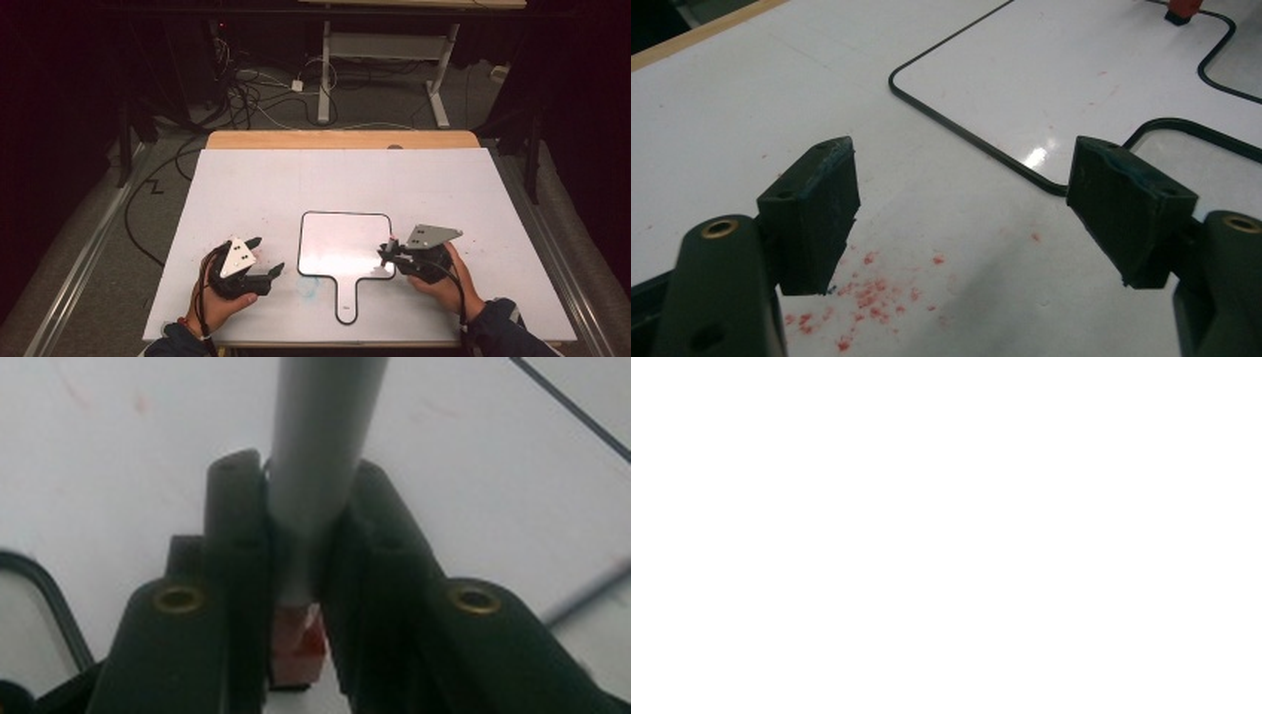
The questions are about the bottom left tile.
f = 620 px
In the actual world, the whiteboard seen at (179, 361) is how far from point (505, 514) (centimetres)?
roughly 10.3cm

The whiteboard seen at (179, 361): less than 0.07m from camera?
no

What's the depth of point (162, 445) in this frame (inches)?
roughly 6.4in

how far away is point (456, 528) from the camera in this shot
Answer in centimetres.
roughly 16.7cm

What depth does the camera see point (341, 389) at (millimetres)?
roughly 68mm

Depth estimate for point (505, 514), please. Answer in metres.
roughly 0.172m

